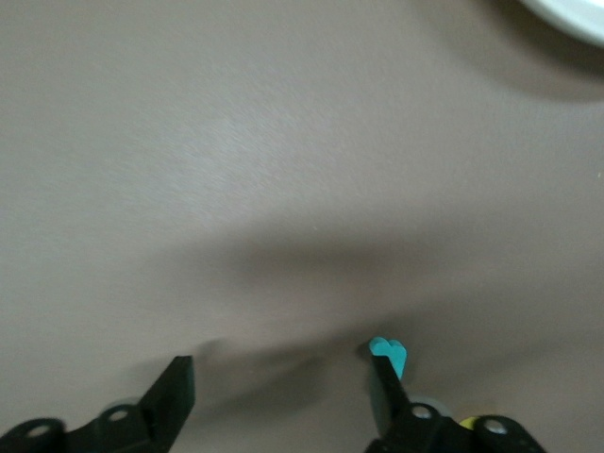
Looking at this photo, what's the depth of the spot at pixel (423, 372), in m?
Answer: roughly 0.179 metres
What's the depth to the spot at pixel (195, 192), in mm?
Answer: roughly 170 millimetres
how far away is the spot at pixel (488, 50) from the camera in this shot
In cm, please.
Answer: roughly 17.0 centimetres
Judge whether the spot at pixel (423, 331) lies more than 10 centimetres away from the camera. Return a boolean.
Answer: true
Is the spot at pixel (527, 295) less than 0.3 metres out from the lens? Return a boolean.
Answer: true
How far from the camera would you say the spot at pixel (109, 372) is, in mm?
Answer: roughly 174 millimetres
